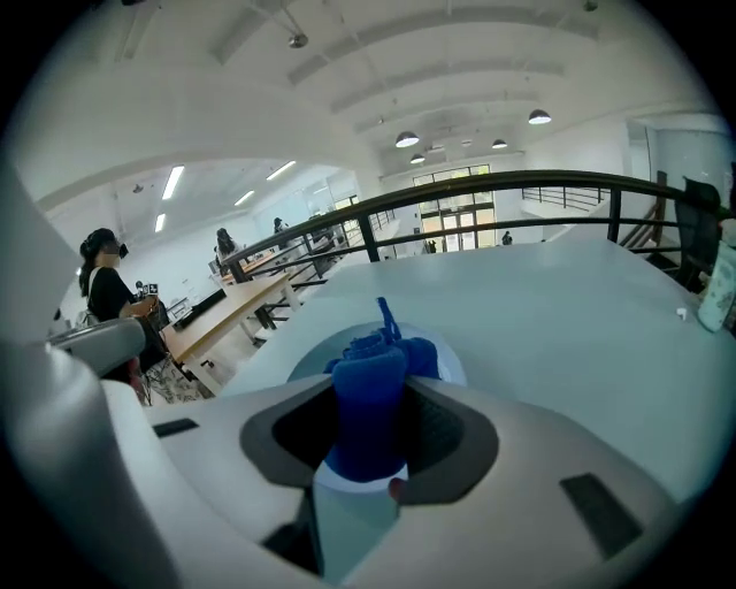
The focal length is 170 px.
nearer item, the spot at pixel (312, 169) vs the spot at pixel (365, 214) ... spot at pixel (365, 214)
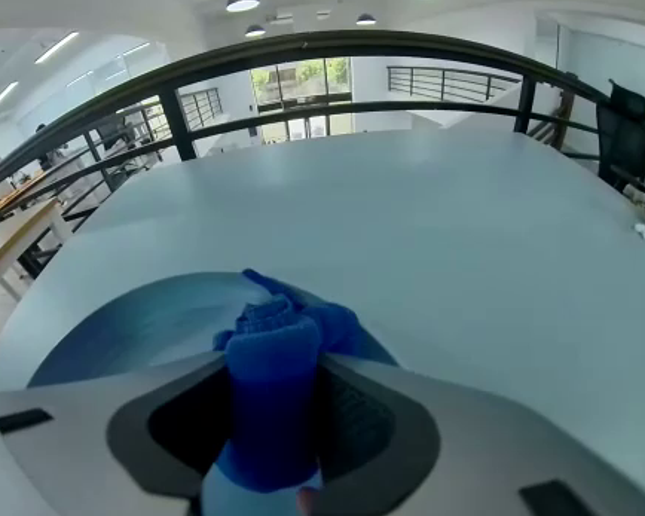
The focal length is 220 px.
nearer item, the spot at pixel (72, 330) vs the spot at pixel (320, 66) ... spot at pixel (72, 330)
